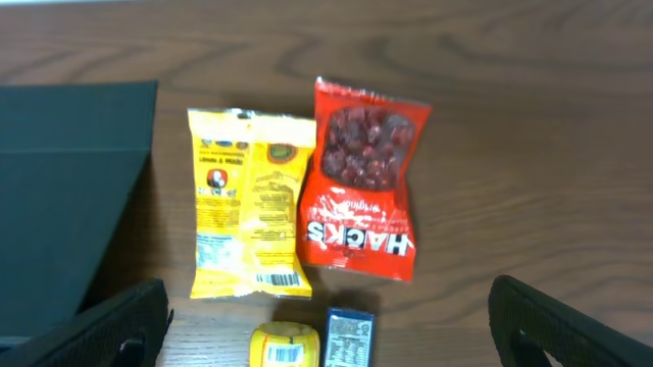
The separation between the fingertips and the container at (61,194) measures 332 millimetres.
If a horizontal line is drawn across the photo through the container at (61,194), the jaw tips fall below it.
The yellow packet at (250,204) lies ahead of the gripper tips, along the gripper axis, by 177 millimetres.
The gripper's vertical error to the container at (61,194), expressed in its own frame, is 69 millimetres down.
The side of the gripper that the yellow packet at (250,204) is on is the left.
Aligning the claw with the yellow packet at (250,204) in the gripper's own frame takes 63 millimetres left and 64 millimetres down.
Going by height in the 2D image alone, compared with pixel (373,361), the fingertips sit higher.
